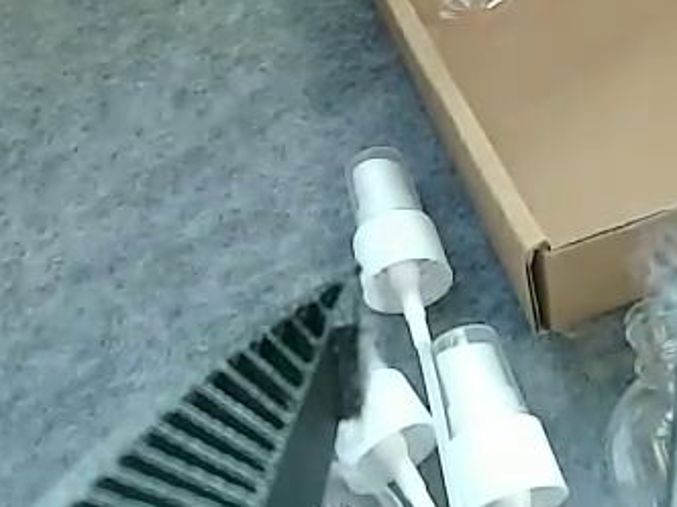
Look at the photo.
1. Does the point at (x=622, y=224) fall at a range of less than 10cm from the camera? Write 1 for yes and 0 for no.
0
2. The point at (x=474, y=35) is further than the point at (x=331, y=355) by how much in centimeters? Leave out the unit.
15.3
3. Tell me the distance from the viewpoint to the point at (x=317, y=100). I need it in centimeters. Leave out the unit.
28.0
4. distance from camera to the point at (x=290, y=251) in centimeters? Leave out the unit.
25.6
